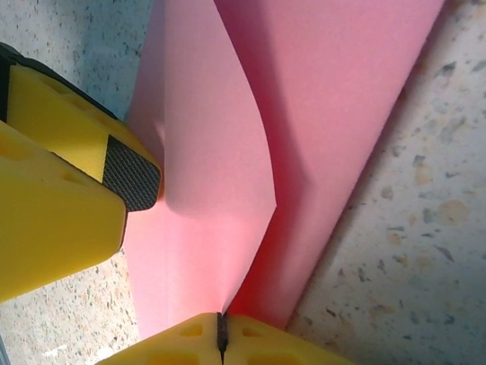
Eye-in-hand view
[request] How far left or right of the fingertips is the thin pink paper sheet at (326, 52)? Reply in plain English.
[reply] The lateral offset of the thin pink paper sheet at (326, 52) from the gripper fingertips is 2.1 centimeters right.
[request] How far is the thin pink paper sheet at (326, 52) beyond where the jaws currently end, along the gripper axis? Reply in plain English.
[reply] The approach depth from the fingertips to the thin pink paper sheet at (326, 52) is about 1.3 centimeters.
